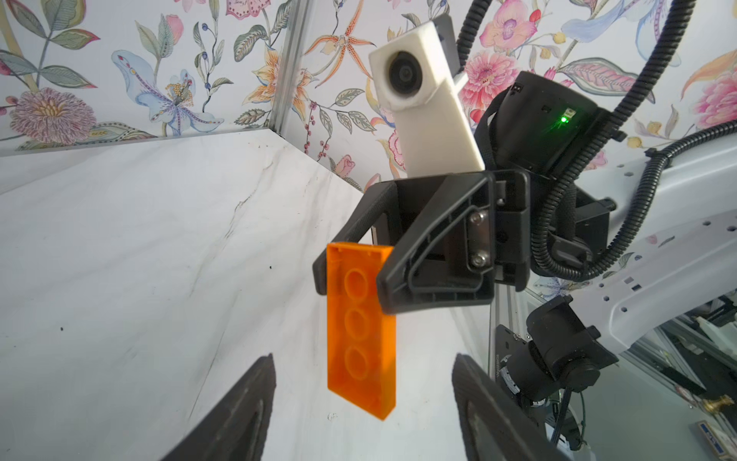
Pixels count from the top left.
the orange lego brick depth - 10.0 cm
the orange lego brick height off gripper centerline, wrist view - up by 0.8 cm
